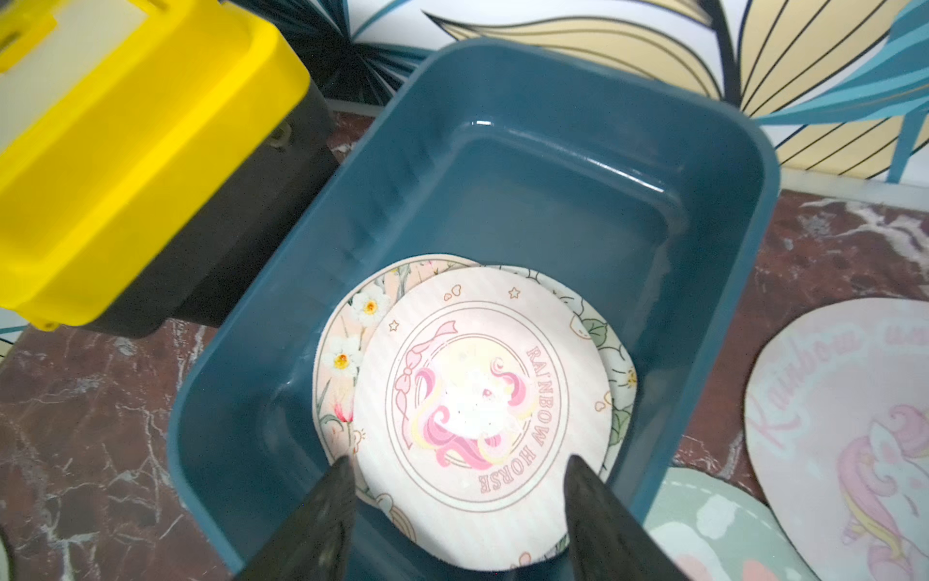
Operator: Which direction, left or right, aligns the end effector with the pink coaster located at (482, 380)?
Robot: right
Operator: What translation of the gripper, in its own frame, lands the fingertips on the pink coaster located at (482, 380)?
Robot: right by 0.017 metres, down by 0.068 metres, forward by 0.113 metres
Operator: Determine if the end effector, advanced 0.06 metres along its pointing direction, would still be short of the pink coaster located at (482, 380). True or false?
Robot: true
